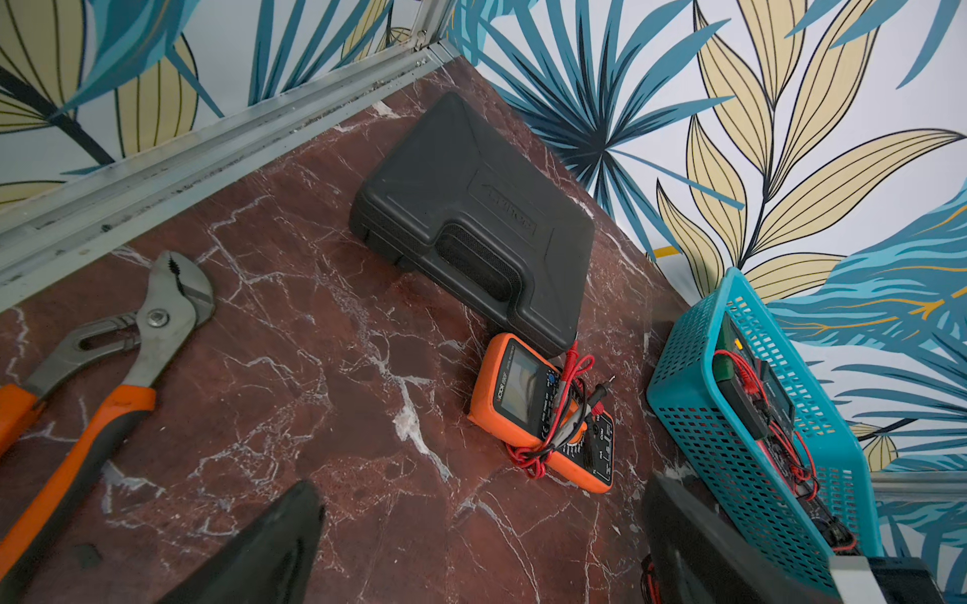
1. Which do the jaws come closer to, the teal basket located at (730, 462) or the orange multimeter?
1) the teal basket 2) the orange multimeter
2
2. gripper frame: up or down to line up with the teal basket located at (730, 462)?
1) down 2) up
1
